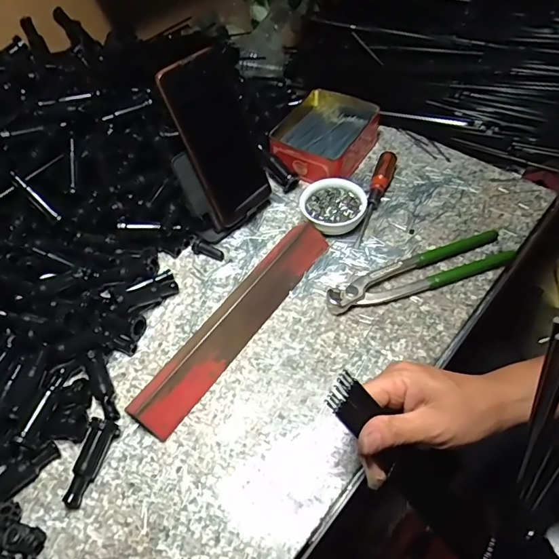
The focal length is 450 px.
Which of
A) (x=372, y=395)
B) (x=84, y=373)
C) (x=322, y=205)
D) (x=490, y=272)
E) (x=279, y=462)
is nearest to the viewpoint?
(x=372, y=395)

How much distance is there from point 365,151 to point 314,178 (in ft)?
0.315

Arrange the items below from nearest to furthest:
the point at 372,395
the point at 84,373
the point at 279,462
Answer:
the point at 372,395 → the point at 279,462 → the point at 84,373

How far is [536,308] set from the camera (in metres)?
0.721

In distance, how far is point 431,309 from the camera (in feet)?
1.473

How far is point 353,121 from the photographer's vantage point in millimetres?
595

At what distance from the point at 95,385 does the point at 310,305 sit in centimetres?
21.5

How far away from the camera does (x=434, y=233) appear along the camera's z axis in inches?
19.99

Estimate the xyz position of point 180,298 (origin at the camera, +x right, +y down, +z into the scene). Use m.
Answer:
(-0.104, 0.020, 0.476)

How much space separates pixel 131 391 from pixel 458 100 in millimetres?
528

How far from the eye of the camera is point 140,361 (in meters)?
0.436

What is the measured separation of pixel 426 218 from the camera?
1.713ft

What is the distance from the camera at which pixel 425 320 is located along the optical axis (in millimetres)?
443

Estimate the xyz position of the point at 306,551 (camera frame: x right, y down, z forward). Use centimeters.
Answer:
(2.1, 20.4, 33.9)

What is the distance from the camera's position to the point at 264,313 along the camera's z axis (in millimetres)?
452

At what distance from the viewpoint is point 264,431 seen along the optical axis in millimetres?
389

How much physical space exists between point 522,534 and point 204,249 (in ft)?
1.440

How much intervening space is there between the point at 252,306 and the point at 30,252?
0.753ft

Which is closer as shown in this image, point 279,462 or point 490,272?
point 279,462

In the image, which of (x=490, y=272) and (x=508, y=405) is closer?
(x=508, y=405)

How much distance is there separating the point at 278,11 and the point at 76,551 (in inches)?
28.87

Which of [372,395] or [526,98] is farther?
[526,98]

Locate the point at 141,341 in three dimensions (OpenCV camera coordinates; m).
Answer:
(-0.137, 0.061, 0.449)
